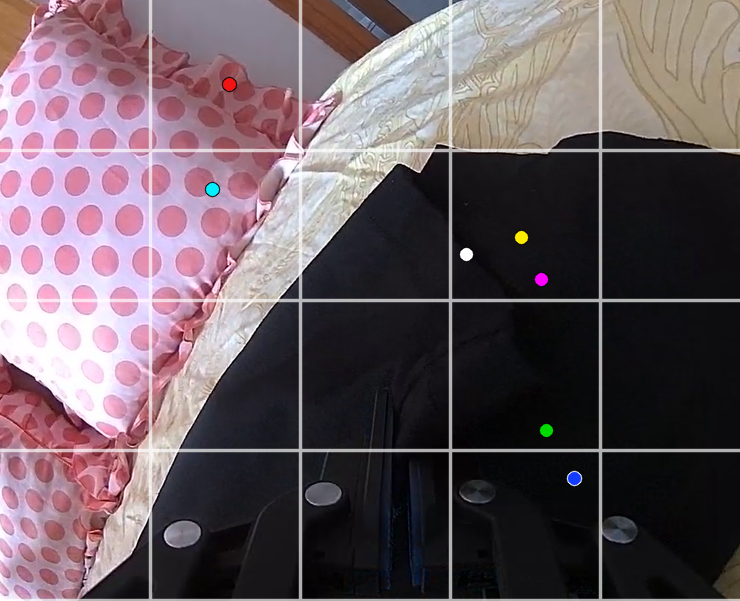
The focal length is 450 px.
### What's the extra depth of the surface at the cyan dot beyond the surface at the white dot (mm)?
About 249 millimeters.

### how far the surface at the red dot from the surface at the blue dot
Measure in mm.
About 506 millimeters.

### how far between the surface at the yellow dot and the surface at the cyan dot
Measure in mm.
About 341 millimeters.

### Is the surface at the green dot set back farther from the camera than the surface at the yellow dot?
No.

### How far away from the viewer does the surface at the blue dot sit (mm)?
About 90 millimeters.

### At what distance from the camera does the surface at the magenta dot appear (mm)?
About 118 millimeters.

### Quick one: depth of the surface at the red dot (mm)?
About 454 millimeters.

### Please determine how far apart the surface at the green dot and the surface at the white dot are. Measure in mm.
About 68 millimeters.

